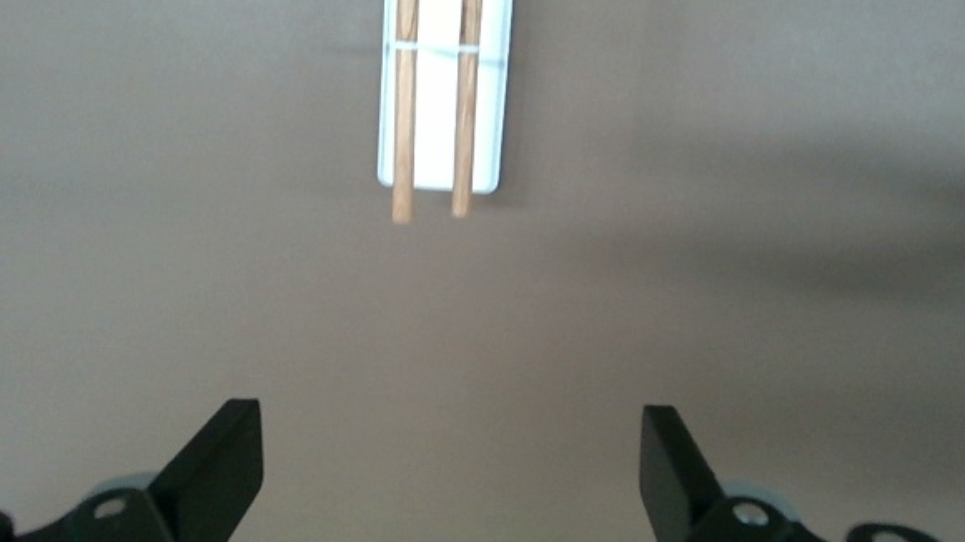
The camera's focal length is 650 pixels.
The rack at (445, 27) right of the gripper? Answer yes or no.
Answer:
No
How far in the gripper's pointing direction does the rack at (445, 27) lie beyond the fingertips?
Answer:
15.4 inches ahead.
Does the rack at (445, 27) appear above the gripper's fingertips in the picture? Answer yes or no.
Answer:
Yes.
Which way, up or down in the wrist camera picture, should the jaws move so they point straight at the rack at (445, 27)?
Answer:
Up, toward the rack at (445, 27).
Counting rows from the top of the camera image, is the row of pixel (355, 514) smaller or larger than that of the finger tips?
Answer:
The row number is larger for pixel (355, 514).
